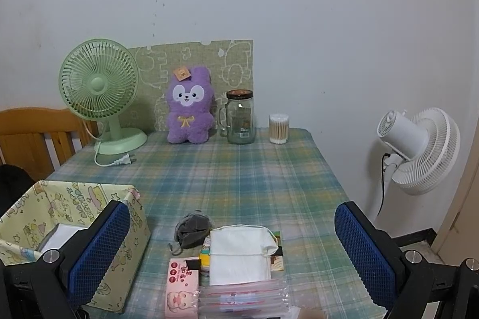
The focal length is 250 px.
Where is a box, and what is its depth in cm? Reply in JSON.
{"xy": [49, 203], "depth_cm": 33.0}
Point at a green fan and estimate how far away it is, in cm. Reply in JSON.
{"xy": [98, 73], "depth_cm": 54.0}
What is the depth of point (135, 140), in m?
0.704
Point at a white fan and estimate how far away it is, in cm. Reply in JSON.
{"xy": [426, 141], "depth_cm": 57.4}
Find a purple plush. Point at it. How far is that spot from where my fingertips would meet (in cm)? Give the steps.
Where the fingertips would meet: at (233, 201), depth ≈ 12.9 cm
Purple plush: at (190, 120), depth ≈ 68.1 cm
Ahead = object depth − fingertip depth = 68.1 − 12.9 = 55.2 cm
Right of the fingertips ≈ -11.7 cm
Down from the fingertips ≈ -7.2 cm
Straight-line distance = √(ahead² + right² + down²) = √(55.2² + (-11.7)² + (-7.2)²) = 56.9 cm
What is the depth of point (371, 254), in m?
0.073
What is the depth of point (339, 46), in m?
0.696
